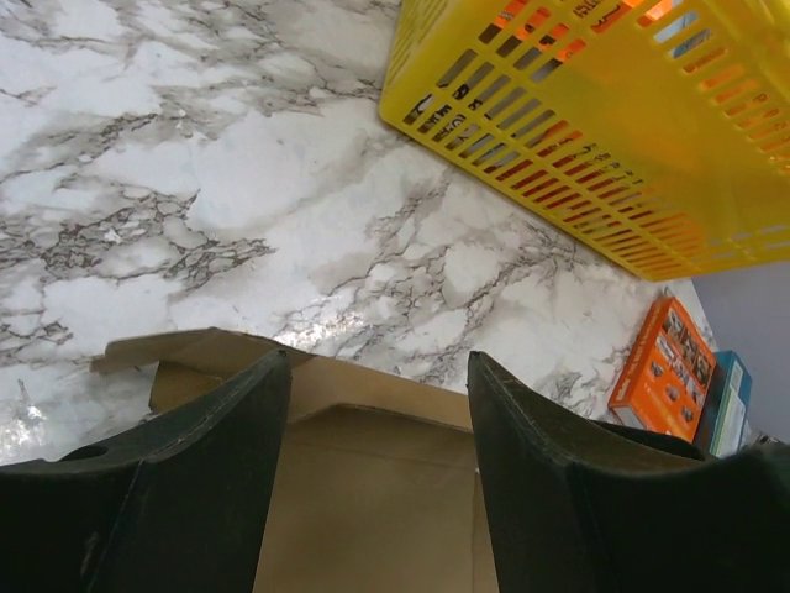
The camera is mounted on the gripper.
Checking: how far is the cardboard at pixel column 377, row 509 from my camera right now? (in millimetres) Number only. 306
Left or right of the claw is the basket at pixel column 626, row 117? right
Align with the box at pixel column 659, row 392: left or right? right
What advance is still needed to bring the fingertips level with the box at pixel column 659, row 392? (in millimetres) Number only. 157
Work out how far left or right the cardboard at pixel column 377, row 509 is from the claw. (in millimetres) Number only. Positive means left. 7
